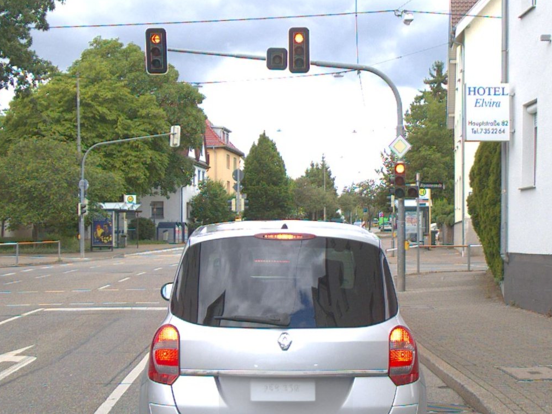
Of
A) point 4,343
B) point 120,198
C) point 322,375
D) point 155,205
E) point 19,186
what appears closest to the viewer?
point 322,375

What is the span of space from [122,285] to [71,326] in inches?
409

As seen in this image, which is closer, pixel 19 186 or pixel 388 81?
pixel 388 81

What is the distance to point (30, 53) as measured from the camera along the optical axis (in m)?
27.0

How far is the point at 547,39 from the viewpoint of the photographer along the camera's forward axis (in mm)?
14153

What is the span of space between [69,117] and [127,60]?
13.9 meters

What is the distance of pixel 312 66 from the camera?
21392mm

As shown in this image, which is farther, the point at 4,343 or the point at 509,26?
the point at 509,26

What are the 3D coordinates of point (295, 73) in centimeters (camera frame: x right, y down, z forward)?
(48, -308, 2139)

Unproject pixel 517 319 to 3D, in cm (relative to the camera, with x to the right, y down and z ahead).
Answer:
(380, 168, 1376)

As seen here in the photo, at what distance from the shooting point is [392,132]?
21372 mm

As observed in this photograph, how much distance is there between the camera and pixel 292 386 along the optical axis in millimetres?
4706

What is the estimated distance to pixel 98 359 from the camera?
10478 mm

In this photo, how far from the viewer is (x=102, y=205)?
168 feet

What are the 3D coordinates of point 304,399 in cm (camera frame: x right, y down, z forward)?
(15, 98, 472)

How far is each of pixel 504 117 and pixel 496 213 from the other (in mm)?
1890

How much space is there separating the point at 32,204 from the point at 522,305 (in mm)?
38138

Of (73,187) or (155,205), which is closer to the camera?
(73,187)

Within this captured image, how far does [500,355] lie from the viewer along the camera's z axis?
1002cm

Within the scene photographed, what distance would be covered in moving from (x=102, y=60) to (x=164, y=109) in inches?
266

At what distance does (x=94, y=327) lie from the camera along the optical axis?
14002 millimetres

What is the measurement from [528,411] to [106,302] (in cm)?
1341

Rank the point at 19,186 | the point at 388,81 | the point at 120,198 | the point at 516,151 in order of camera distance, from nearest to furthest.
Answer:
the point at 516,151
the point at 388,81
the point at 19,186
the point at 120,198
